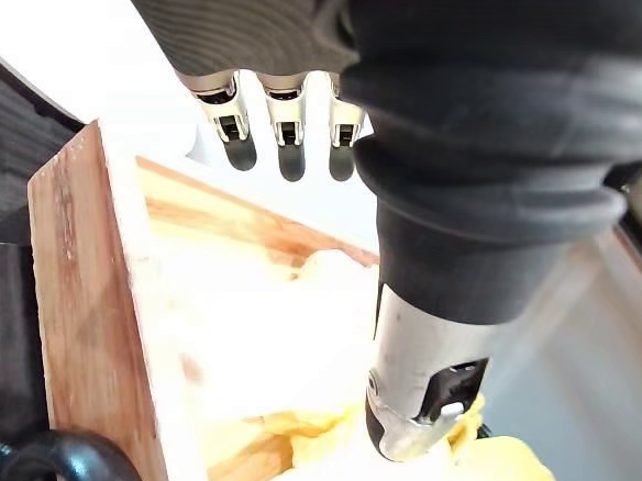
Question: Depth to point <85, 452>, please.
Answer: 10.2 cm.

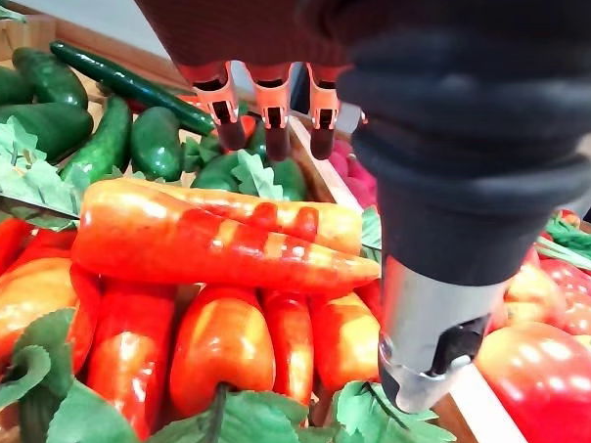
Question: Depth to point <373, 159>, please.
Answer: 6.0 cm.

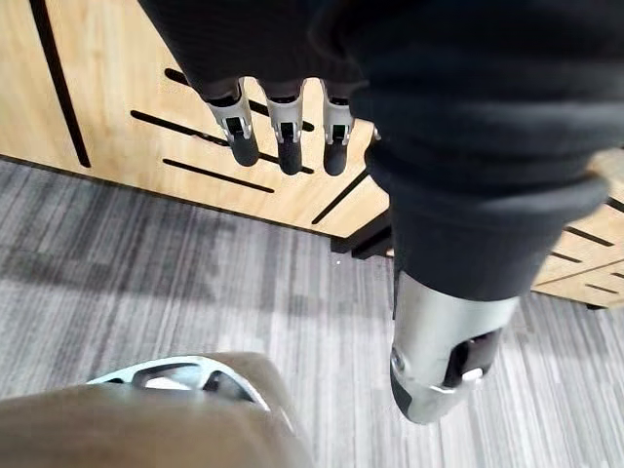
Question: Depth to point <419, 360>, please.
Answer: 8.5 cm.

